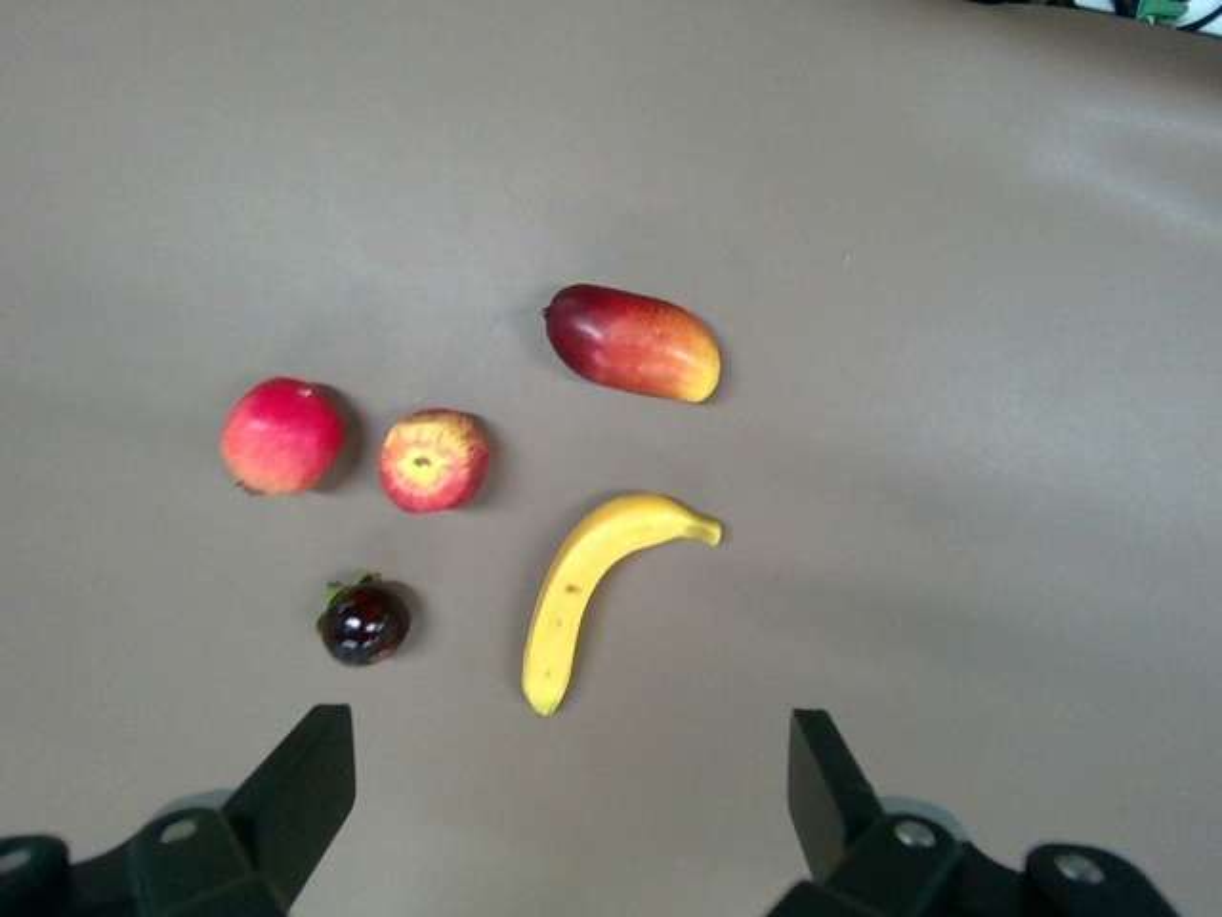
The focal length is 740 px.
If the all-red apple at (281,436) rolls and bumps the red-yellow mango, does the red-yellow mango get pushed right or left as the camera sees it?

Right

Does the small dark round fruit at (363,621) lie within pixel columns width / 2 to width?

No

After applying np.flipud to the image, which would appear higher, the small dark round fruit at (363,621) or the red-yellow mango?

The small dark round fruit

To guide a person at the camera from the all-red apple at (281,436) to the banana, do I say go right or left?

Right

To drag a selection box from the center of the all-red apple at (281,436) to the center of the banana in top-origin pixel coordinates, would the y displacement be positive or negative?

Positive

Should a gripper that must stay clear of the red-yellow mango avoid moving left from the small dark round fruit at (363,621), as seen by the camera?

No

